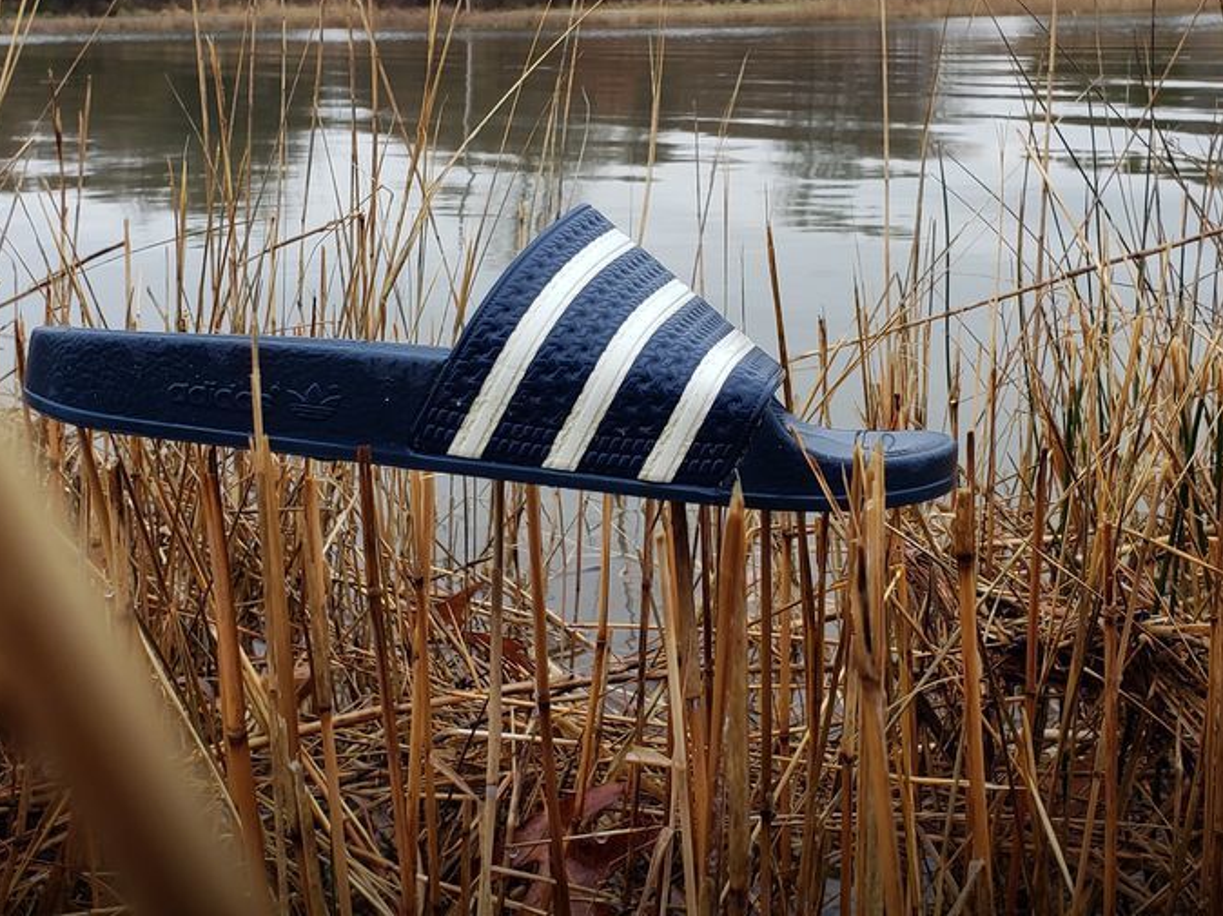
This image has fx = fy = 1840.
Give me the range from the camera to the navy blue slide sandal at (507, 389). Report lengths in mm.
558 mm
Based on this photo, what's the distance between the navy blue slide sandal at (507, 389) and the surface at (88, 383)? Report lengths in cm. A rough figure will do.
14 cm
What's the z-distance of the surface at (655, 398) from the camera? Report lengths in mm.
560 mm
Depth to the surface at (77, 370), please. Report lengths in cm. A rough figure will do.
60 cm
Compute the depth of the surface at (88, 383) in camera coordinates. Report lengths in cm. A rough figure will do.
60 cm
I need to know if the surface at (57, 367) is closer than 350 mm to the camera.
nope
